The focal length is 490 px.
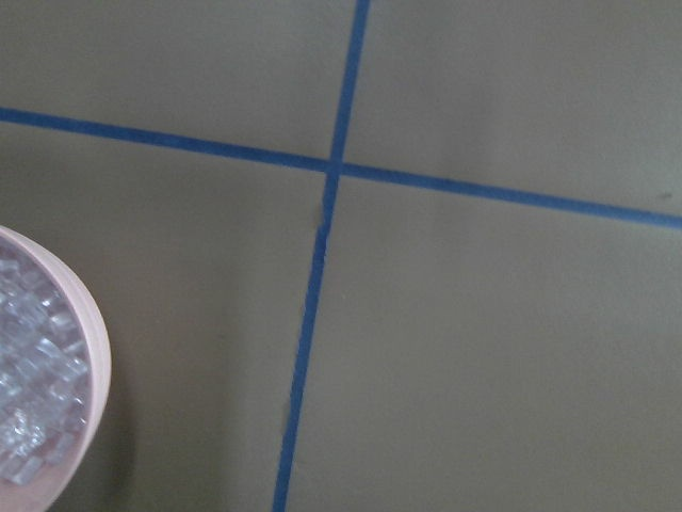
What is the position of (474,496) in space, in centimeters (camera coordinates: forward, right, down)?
(38.2, 10.3, 18.8)

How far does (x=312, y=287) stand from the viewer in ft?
1.22

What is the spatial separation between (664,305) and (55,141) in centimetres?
47.9

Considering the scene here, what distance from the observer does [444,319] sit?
1.237 feet

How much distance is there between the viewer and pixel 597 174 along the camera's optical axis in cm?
38.0

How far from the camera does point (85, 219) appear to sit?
36.2 cm

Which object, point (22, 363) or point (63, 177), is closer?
point (22, 363)

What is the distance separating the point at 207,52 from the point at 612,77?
308 mm

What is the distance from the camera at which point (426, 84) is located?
37.1 centimetres

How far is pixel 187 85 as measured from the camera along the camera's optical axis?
363mm

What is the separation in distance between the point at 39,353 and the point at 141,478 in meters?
0.13

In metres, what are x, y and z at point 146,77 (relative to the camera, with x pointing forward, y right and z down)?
(0.361, -0.144, -0.130)

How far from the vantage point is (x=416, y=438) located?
1.242 ft

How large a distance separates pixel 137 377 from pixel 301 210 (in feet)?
0.57

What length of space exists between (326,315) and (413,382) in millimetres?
85

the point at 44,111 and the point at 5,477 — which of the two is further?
the point at 44,111

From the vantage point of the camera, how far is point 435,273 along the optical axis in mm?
376

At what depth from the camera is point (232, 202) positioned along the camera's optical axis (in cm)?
36.7

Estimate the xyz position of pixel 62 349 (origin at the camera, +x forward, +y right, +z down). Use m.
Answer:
(0.306, -0.174, 0.059)

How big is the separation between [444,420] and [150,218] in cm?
27.0
